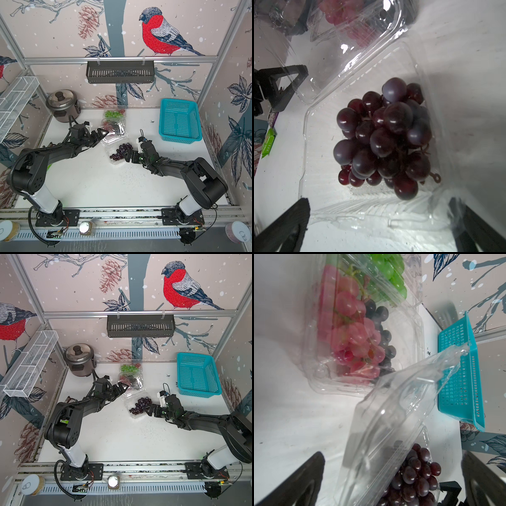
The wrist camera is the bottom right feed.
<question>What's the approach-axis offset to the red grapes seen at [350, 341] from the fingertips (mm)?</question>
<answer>about 64 mm</answer>
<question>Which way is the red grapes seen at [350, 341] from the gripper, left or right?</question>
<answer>left</answer>
